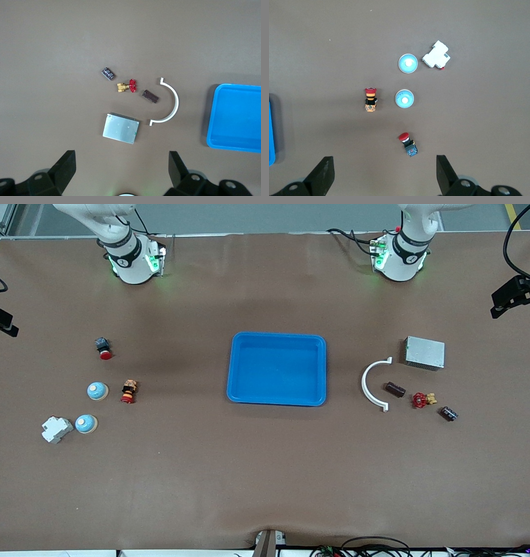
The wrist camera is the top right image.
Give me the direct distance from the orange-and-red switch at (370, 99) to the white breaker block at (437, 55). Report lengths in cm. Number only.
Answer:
25.7
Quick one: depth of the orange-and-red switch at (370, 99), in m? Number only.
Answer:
0.576
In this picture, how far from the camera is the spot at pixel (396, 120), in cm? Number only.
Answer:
61.5
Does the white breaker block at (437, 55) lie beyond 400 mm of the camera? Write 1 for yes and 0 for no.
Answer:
1
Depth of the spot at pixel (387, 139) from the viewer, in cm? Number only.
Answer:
62.6
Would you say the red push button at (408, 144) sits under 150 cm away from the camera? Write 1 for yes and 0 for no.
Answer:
1
